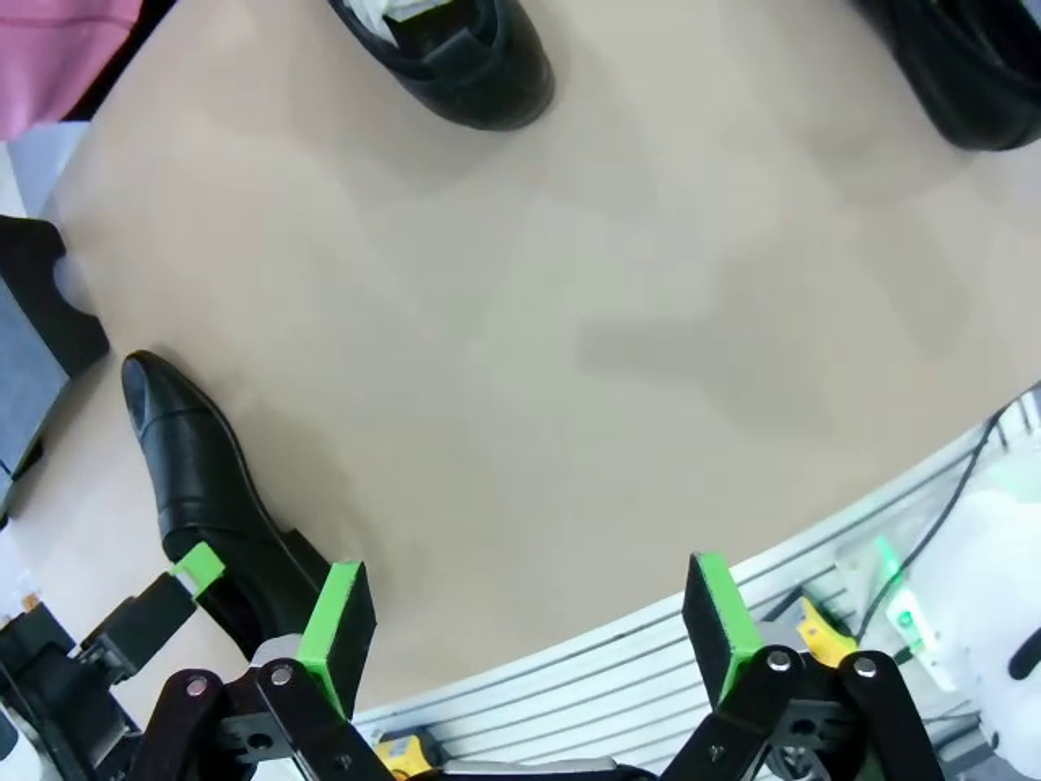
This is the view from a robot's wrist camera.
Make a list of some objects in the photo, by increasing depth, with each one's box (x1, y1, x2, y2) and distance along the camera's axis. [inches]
1. black leather shoe: [329, 0, 555, 130]; 9.1 in
2. black leather shoe: [122, 351, 329, 657]; 14.7 in

